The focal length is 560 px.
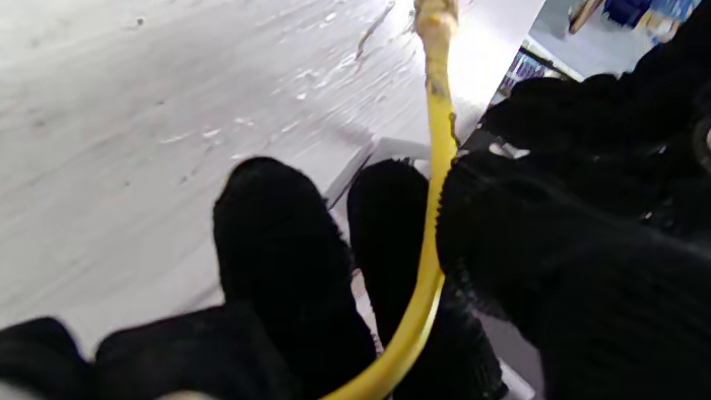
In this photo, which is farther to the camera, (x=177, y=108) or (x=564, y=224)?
(x=177, y=108)

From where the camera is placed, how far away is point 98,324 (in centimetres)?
25.1

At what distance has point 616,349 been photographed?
56mm

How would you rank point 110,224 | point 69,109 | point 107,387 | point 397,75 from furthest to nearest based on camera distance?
point 397,75 → point 110,224 → point 69,109 → point 107,387

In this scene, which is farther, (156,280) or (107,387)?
(156,280)

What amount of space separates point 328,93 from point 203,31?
5.18 inches

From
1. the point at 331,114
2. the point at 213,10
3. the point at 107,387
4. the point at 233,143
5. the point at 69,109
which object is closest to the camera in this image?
the point at 107,387

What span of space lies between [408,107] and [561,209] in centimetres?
42.7

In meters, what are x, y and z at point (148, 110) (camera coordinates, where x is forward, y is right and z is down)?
(0.195, -0.071, -0.031)

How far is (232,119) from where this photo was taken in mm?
245

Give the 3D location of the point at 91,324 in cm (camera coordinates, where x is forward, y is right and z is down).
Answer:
(24.6, -11.4, 5.4)

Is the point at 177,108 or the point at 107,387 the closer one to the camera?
the point at 107,387

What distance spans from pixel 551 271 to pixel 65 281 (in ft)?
0.651

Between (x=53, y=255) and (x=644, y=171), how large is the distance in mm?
198

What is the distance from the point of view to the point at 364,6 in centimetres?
29.3

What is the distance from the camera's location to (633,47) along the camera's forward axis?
187.7 cm

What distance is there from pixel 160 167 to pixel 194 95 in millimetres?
32

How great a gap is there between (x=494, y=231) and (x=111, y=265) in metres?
0.199

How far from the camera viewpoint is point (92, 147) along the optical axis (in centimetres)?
18.2

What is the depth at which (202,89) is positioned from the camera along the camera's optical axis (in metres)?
0.215

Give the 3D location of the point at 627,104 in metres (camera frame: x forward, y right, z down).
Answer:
(0.197, 0.099, -0.035)

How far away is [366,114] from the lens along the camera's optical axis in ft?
1.314

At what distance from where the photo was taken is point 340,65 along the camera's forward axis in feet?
1.023
